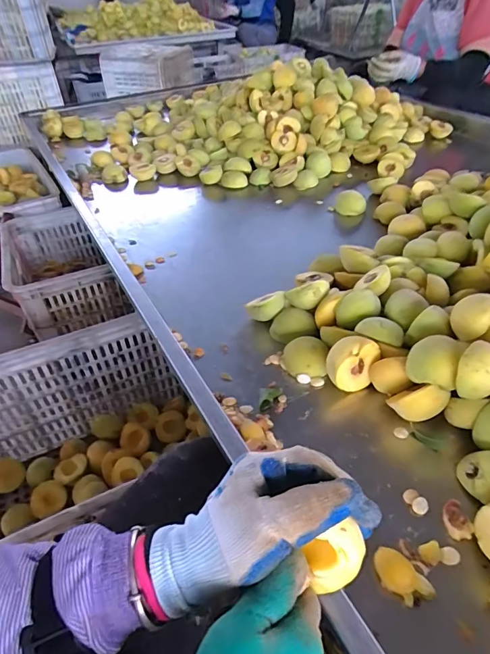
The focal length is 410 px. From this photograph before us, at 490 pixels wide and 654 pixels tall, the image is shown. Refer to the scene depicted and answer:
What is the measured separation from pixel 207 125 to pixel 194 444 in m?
0.86

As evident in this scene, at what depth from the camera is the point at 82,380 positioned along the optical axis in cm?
78.1

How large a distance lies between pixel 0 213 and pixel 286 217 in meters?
0.82

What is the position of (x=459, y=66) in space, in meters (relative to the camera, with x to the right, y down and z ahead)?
(0.656, -0.795, 1.244)

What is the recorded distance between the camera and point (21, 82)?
4.743ft

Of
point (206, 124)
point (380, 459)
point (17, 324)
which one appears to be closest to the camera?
point (380, 459)

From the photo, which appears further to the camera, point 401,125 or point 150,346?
point 401,125

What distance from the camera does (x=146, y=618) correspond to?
245mm

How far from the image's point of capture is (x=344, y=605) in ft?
0.94

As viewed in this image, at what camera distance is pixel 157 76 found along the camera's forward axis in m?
1.55

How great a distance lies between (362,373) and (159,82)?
1551 millimetres

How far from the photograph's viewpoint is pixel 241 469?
258mm

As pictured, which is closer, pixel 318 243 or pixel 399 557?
pixel 399 557

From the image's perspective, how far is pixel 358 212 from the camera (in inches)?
32.06

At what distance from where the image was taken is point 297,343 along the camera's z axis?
50.7 centimetres

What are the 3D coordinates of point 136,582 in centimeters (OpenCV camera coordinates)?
(-6.4, 15.1, 24.0)

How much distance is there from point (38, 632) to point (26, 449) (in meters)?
0.68

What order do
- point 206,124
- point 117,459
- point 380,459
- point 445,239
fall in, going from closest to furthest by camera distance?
point 380,459
point 445,239
point 117,459
point 206,124

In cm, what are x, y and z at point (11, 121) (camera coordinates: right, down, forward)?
(-82.0, -71.8, 142.8)

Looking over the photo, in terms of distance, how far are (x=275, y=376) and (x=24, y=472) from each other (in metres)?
0.61

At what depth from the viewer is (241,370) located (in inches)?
20.12

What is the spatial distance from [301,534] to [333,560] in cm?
4.8

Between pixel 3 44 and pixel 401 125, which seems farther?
pixel 3 44
